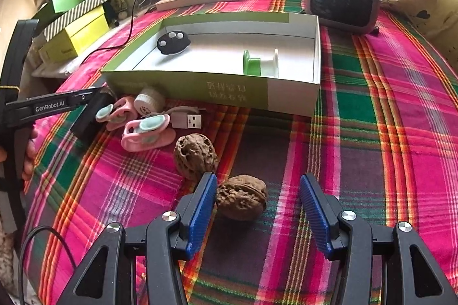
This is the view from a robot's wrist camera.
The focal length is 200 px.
<question>To get the plaid cloth @ <396, 139> to the horizontal middle of the wrist-camera image, which way does it need to be moved sideways?</question>
<answer>left</answer>
<question>Using the wrist camera's axes, express the position of the walnut @ <241, 198> relative to the plaid cloth @ <396, 139> as left/right, up/down and forward/back distances. Answer in centimetres.</question>
<answer>left: 12.7 centimeters, down: 2.6 centimeters, back: 4.1 centimeters</answer>
<question>Is the width of the walnut shorter than 6 centimeters? (Y/N)</question>
<answer>Y</answer>
